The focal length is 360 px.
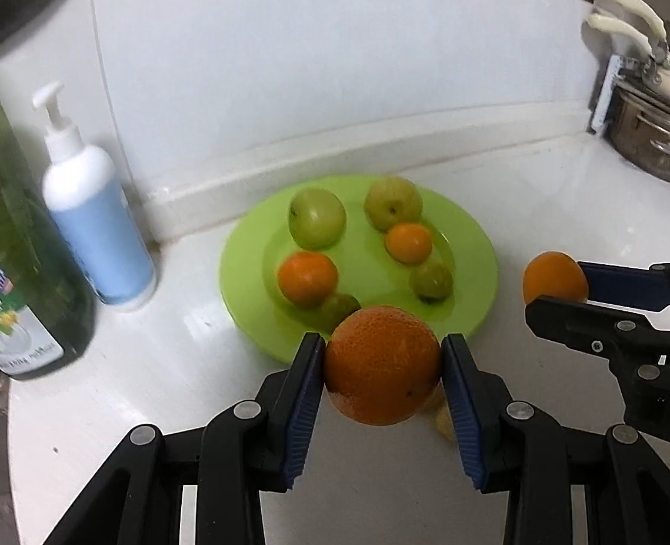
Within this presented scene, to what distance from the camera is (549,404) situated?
20.0cm

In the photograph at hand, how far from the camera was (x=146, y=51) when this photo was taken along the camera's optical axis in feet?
0.729

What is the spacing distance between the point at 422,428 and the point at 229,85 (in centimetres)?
30.4

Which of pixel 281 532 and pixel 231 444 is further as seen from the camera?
pixel 281 532

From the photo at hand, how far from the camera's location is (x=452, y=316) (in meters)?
0.241

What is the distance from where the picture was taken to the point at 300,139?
1.124ft

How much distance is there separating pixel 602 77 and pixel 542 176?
338mm

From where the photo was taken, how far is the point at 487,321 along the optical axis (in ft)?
0.832

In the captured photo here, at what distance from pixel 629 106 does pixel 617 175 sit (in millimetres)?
140

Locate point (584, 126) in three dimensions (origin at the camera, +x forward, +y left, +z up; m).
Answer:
(0.509, -0.453, 0.267)

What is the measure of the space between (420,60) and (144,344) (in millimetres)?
377

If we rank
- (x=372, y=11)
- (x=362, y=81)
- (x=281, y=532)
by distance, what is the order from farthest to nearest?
(x=362, y=81), (x=372, y=11), (x=281, y=532)

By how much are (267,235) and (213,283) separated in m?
0.063

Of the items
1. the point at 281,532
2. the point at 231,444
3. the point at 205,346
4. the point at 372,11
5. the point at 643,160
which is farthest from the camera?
the point at 643,160

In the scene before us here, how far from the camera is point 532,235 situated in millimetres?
319

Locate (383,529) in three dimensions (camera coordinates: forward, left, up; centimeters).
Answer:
(16.0, -2.1, -14.1)

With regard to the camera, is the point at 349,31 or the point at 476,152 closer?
the point at 349,31

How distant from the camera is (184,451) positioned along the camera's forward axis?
0.237ft

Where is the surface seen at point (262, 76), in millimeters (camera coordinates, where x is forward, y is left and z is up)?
(283, 69, 171)

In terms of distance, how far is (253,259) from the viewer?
287mm

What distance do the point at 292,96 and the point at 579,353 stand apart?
33.2 centimetres

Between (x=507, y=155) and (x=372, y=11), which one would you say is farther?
(x=507, y=155)

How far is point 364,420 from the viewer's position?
0.107 m
